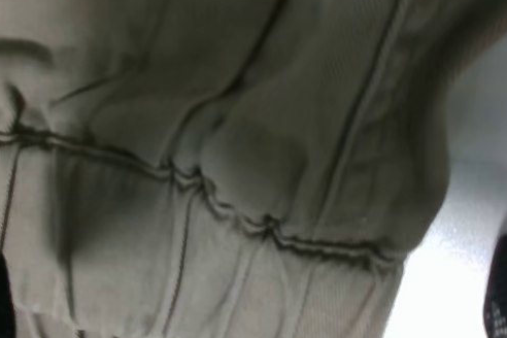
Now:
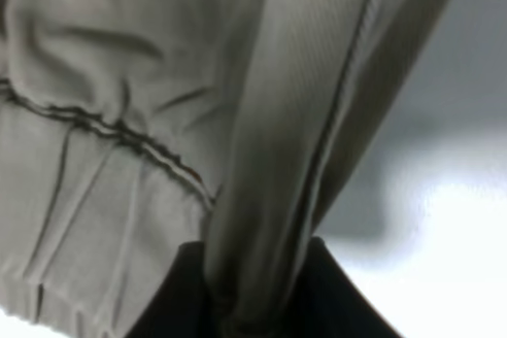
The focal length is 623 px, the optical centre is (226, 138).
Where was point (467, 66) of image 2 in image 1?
out of view
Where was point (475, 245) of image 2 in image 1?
out of view
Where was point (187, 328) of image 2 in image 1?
on the gripper
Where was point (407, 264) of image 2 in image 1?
out of view
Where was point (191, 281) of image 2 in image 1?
on the gripper
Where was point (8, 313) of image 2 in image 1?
out of view
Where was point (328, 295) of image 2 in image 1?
on the gripper
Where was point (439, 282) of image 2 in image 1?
out of view
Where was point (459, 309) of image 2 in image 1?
out of view
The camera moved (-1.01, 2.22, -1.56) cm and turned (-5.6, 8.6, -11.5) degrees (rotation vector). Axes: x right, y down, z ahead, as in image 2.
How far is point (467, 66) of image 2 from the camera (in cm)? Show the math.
Match in image 1: out of view, so can't triangulate
Depth by eye ~ 13.6 cm
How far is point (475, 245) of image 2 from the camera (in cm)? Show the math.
Match in image 1: out of view, so can't triangulate
Depth by eye ~ 15.1 cm
